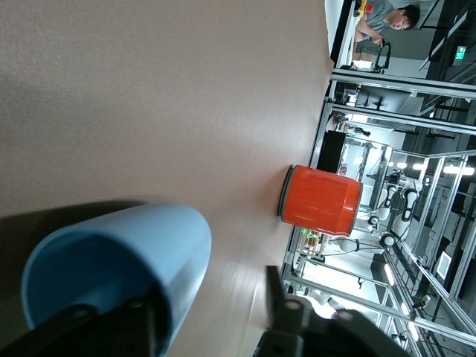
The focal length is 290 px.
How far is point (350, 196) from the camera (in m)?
0.755
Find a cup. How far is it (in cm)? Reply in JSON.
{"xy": [127, 260], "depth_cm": 18.3}
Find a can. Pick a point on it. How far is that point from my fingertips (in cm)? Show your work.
Where the fingertips would meet: pixel (222, 290), depth ≈ 16.4 cm
Can: pixel (320, 197), depth ≈ 77.3 cm
Ahead = object depth - fingertip depth = 77.3 - 16.4 = 60.9 cm
Right of the fingertips ≈ 22.4 cm
Down from the fingertips ≈ -2.0 cm
Distance = √(ahead² + right² + down²) = √(60.9² + 22.4² + (-2.0)²) = 64.9 cm
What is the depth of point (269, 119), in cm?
50.5
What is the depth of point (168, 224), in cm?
16.9
